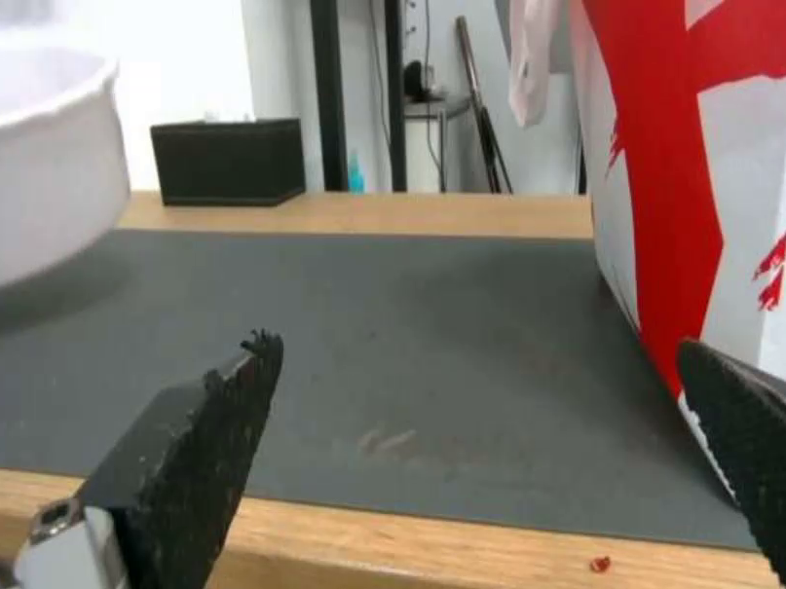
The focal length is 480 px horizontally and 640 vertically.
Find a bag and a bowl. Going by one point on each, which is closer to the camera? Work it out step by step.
Bag: pixel (754, 175), depth ≈ 18.7 cm
Bowl: pixel (43, 165), depth ≈ 35.7 cm
Depths: 18.7 < 35.7
Closer to the camera: bag
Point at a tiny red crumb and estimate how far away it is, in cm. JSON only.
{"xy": [601, 564], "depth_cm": 20.4}
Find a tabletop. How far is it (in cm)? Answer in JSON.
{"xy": [441, 554], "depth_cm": 20.8}
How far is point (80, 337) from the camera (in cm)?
37.2
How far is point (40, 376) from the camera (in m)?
0.326
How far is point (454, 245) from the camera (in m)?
0.547
